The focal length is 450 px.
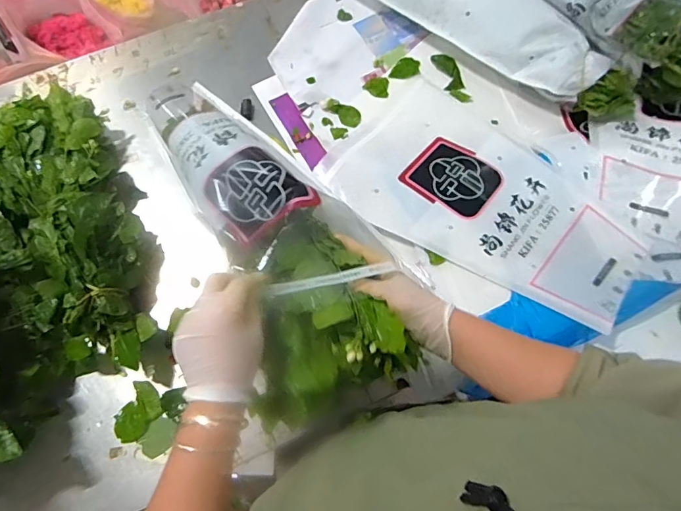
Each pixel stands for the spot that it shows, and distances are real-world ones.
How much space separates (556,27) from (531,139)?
0.175 metres

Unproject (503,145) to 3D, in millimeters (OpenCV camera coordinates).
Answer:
(259, -176, 740)

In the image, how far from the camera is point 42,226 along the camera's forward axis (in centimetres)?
58.5

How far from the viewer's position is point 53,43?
0.985 m

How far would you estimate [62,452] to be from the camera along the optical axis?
0.582 m

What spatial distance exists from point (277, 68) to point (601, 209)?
0.566 metres

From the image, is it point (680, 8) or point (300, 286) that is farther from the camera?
point (680, 8)

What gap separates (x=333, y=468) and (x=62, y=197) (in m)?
0.531

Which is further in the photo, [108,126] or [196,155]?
[108,126]

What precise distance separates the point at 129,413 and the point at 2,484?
0.626 feet

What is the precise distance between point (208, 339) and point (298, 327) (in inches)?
4.37

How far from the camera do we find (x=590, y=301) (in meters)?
0.635

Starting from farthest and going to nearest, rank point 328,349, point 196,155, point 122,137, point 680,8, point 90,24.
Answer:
point 90,24 → point 122,137 → point 680,8 → point 196,155 → point 328,349

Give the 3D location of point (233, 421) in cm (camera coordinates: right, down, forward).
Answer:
(-9.2, 14.1, 37.4)

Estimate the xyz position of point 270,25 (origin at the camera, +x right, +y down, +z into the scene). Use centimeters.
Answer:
(-13.3, -43.5, 83.5)

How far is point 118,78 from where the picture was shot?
0.794 meters

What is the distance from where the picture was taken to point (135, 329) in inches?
22.74

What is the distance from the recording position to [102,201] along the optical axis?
61.4 centimetres

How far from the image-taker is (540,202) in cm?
69.4

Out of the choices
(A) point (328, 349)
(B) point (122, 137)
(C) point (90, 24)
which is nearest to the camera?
(A) point (328, 349)

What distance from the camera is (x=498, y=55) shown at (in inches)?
30.09

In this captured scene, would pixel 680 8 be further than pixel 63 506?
Yes

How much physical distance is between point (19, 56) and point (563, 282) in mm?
1344
